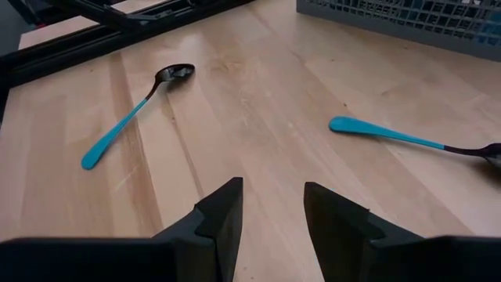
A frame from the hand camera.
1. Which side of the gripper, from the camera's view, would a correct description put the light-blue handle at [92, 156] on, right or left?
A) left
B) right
A
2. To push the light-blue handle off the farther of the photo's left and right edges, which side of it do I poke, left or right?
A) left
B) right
A
